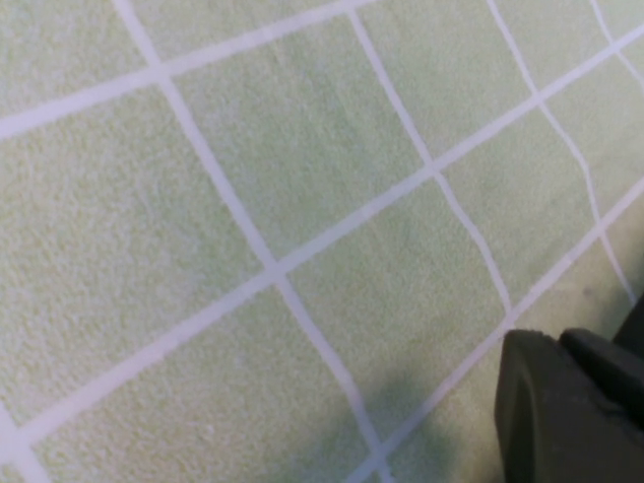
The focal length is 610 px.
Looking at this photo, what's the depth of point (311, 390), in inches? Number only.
4.2
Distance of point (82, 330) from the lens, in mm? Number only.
89
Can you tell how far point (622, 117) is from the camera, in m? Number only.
0.181
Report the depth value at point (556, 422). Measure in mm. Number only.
80
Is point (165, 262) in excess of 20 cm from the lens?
No.
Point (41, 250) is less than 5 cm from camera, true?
No.
